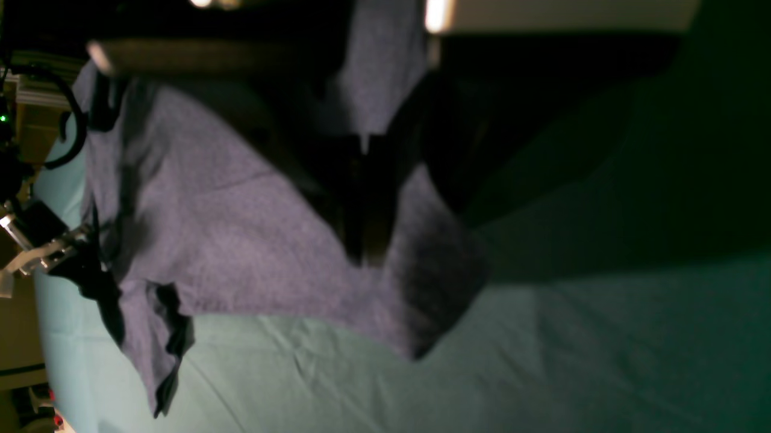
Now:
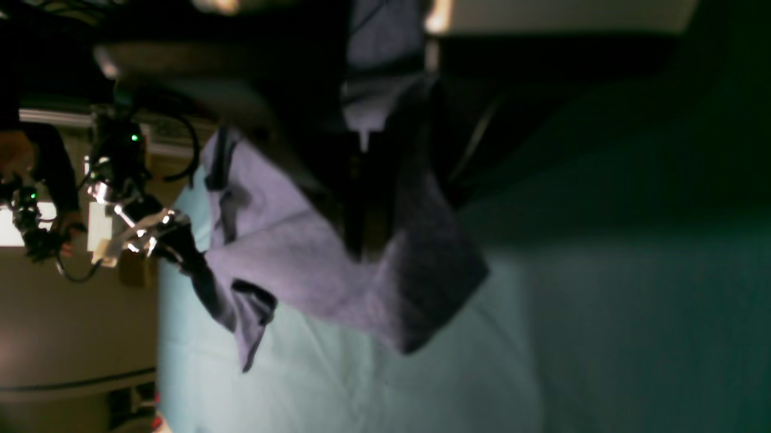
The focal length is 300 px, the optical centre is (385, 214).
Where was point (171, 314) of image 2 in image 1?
[51, 302]
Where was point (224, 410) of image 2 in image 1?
[128, 400]
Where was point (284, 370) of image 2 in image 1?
[204, 341]
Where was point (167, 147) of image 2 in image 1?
[36, 94]
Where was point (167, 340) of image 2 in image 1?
[51, 331]
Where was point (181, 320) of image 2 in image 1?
[62, 307]
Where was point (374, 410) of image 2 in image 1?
[328, 358]
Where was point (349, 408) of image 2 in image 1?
[295, 363]
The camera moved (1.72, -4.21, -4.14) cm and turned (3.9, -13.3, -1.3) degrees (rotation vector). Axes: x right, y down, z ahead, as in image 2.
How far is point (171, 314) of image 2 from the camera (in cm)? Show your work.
Match in image 1: (51, 302)
Lens distortion: too large to triangulate
Estimated depth ≈ 94.5 cm
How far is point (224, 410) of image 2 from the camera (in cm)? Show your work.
Match in image 1: (128, 400)
Lens distortion: too large to triangulate
Estimated depth ≈ 54.1 cm
